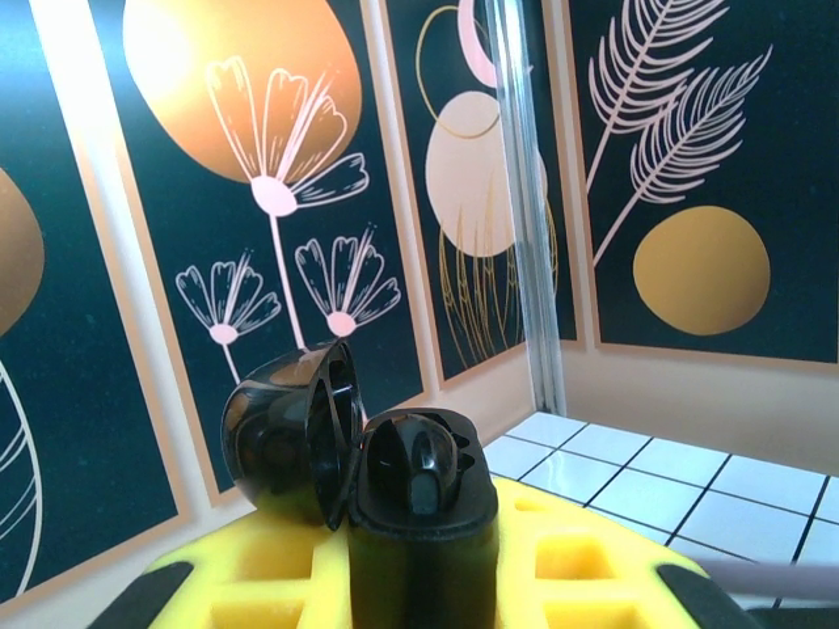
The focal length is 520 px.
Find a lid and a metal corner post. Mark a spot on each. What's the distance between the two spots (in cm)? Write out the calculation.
Lid: at (292, 416), depth ≈ 6.7 cm
Metal corner post: at (546, 321), depth ≈ 89.1 cm
Difference across the image ≈ 23.8 cm
Depth difference = 89.1 − 6.7 = 82.4 cm
Distance = √(difference across the image² + depth difference²) = √(23.8² + 82.4²) = 85.8 cm
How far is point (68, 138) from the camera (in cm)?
44.0
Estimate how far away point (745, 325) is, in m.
0.686
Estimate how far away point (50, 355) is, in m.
0.439
